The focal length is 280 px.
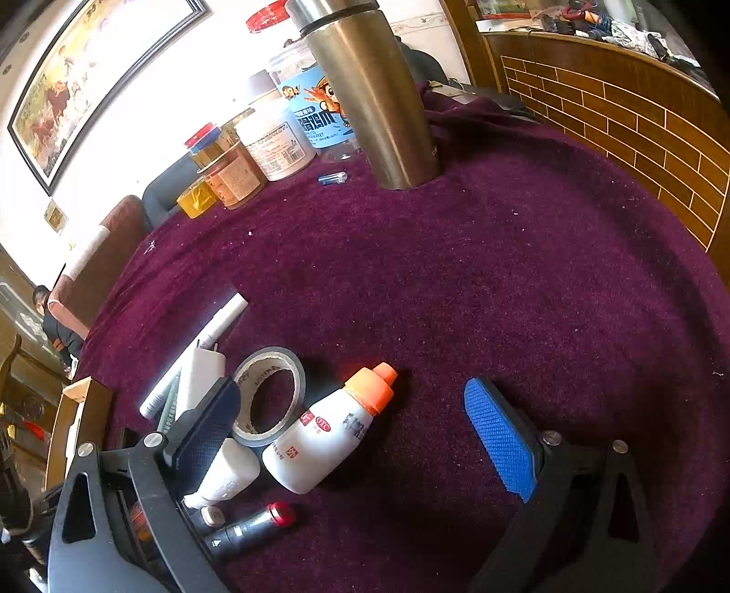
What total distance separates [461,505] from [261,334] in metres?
0.161

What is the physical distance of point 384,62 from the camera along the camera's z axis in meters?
0.145

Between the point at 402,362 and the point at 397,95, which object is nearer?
the point at 402,362

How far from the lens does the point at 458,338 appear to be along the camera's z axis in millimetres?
129

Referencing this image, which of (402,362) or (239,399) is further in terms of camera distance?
(402,362)

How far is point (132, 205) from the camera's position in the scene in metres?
1.347

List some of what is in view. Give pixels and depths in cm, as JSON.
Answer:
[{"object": "white bottle", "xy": [324, 438], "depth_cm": 10.1}, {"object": "tape roll", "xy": [269, 397], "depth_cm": 15.4}, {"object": "steel flask", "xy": [374, 91], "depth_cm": 16.4}]

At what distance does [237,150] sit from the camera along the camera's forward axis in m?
0.332

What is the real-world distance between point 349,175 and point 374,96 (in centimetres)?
11.6

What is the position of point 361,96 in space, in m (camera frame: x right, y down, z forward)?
(0.008, -0.152, 0.171)

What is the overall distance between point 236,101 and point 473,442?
1.719 m

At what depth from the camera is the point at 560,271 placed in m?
0.122

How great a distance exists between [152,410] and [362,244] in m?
0.224

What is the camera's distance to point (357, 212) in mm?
229

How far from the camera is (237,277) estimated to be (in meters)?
0.251

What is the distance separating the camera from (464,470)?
0.092 m

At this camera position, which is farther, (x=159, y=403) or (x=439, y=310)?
(x=159, y=403)

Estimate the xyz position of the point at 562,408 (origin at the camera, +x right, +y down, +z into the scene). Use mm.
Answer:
(89, 46, 87)
